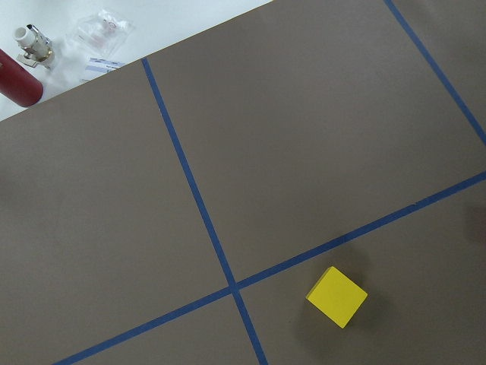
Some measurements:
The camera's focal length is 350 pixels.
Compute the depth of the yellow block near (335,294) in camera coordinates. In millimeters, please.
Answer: 414 mm
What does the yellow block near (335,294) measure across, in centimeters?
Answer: 5.3 cm
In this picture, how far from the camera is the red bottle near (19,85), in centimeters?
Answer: 67.3 cm
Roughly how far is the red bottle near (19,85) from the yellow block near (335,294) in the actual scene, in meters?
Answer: 0.676 m
